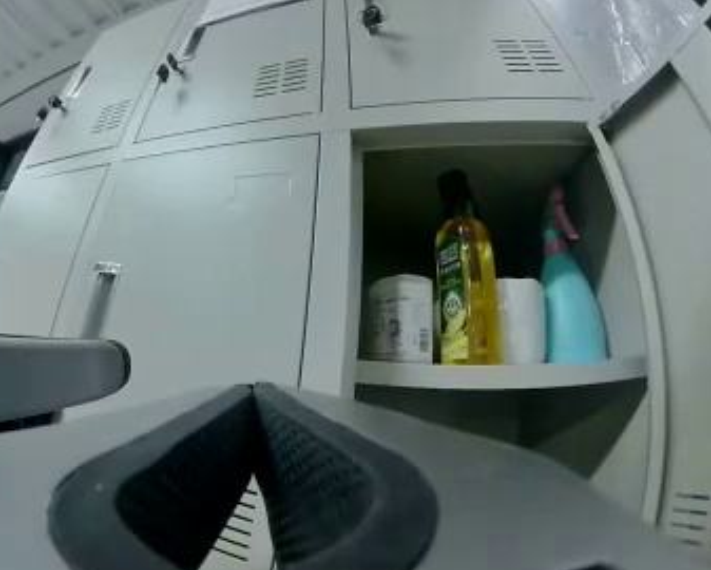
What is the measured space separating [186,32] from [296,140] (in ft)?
1.28

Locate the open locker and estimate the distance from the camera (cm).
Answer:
[505,370], 28.6 cm

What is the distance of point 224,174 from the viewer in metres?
0.30

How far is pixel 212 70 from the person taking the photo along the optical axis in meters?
0.35

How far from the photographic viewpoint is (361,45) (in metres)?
0.33

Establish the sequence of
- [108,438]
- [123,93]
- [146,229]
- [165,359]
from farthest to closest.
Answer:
1. [123,93]
2. [146,229]
3. [165,359]
4. [108,438]

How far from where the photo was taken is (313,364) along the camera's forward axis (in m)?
0.24

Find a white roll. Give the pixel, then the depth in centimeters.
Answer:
(517, 321), 29.6 centimeters

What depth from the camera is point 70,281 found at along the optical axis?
0.28 m

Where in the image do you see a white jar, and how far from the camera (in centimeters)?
(397, 317), 30.6 centimeters

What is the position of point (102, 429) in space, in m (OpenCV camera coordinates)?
(-0.055, 0.037, 0.057)

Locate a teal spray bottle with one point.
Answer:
[572, 290]

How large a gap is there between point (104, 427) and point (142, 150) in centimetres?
39.7

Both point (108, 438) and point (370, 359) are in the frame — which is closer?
point (108, 438)

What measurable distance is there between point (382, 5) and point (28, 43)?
9.707 ft

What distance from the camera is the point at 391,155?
32.7 centimetres

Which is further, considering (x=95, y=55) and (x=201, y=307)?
(x=95, y=55)

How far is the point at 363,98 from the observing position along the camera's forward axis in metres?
0.31

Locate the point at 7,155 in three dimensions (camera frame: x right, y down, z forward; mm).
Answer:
(-3705, -1304, 1905)

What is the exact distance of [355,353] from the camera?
0.850ft

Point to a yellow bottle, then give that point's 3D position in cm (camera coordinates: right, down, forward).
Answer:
[465, 281], at (10.3, -0.1, 31.0)

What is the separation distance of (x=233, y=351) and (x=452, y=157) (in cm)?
29.2
